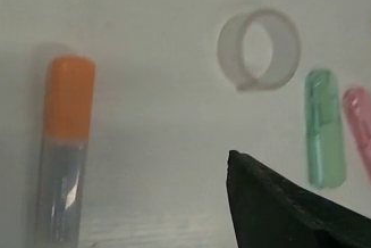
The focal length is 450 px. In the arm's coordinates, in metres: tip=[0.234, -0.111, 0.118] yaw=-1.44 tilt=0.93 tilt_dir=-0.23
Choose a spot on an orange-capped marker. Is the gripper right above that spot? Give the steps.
Orange-capped marker: pixel (66, 174)
Where the gripper would land: (35, 132)
Offset right in the image ≈ 0.017 m
Offset up in the image ≈ -0.023 m
Image right, in the arm's axes = (cos(yaw), sin(yaw)) = (cos(-1.44), sin(-1.44)) = (0.130, -0.991)
Image up, in the arm's axes = (-sin(yaw), cos(yaw)) = (0.991, 0.130)
Move = offset right × image right + offset up × image up = 0.017 × (0.130, -0.991) + (-0.023) × (0.991, 0.130) = (-0.021, -0.020) m
Target = tip + move = (0.234, -0.111) + (-0.021, -0.020) = (0.213, -0.131) m
Distance to move = √((-0.021)² + (-0.020)²) = 0.029 m
Lined up (within 0.02 m)? 0.029 ≥ 0.02, so no
